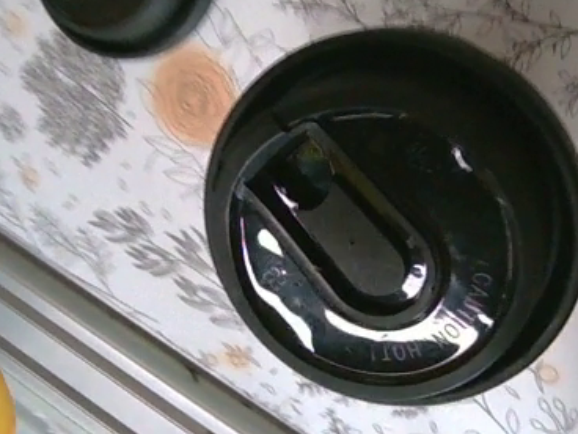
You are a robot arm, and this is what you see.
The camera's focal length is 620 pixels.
- What is the depth value of the coffee seen at (396, 231)?
- 12 cm
- Estimate the camera's range to the surface at (537, 46).
- 20 cm
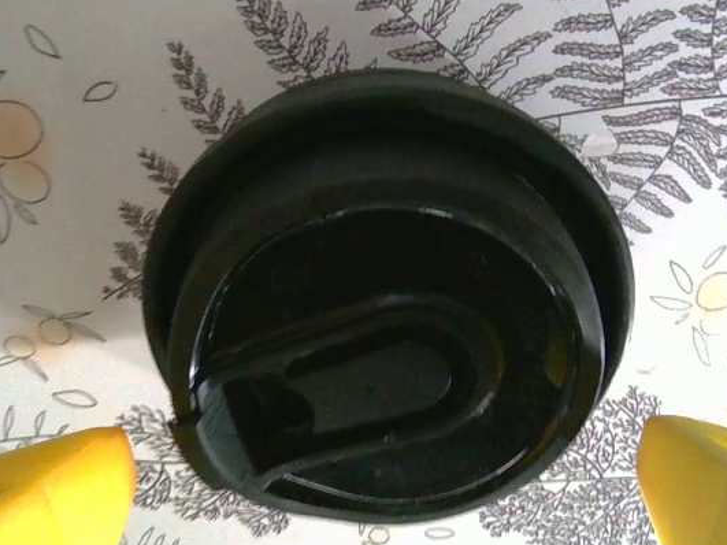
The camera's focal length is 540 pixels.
- What is the depth value of the surface at (416, 363)?
- 8 cm
- Estimate the camera's range to the lone black lid seen at (384, 293).
- 8 cm
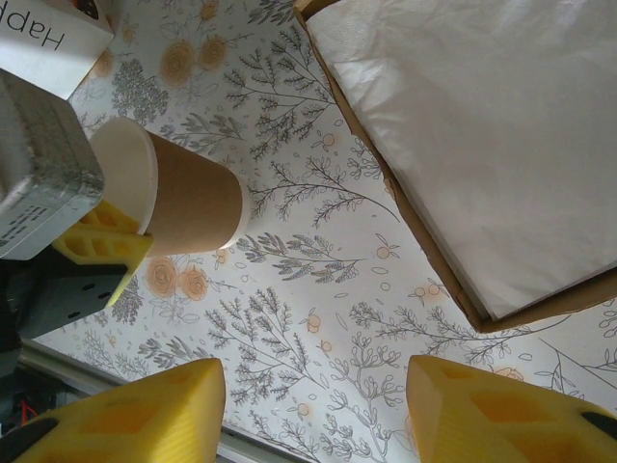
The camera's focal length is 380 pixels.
- What is the depth value of the cup seen at (193, 198)?
- 23 cm
- Estimate the camera's range to the napkin seen at (463, 125).
- 20 cm
